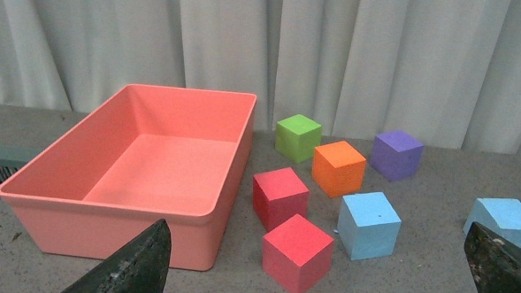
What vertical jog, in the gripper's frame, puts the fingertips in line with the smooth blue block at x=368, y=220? 20.4 cm down.
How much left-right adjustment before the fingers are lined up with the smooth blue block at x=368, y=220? 9.6 cm to the right.
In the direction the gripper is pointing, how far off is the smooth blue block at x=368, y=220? Approx. 26.3 cm.
